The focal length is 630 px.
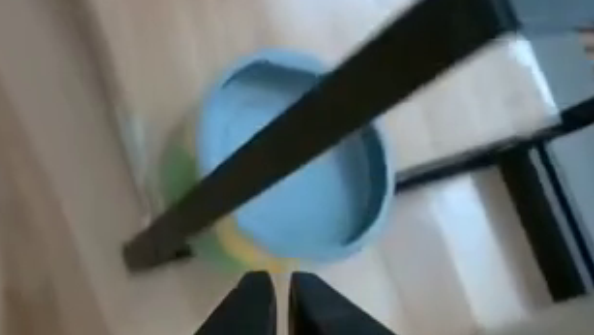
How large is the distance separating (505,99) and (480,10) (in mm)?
214

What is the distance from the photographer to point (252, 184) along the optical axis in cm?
14.1

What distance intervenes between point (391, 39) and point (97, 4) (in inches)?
5.63

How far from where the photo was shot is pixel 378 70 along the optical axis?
0.100 meters

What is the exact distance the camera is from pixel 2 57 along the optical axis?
0.758 feet

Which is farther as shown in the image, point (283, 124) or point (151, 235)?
point (151, 235)

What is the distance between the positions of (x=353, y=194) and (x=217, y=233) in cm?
4.8

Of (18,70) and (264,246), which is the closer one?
(264,246)

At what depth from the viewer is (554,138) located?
313 mm

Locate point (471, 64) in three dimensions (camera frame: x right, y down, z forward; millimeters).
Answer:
(74, -44, 284)

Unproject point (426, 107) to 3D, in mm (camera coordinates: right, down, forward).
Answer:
(51, -24, 264)

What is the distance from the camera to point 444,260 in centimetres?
30.2

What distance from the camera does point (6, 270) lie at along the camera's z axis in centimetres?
20.7

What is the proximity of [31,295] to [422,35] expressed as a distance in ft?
0.563

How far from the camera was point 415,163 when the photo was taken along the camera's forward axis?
0.252 meters

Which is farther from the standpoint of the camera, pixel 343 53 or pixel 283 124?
pixel 343 53

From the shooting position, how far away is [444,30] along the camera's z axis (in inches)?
3.51

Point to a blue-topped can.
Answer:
(287, 184)
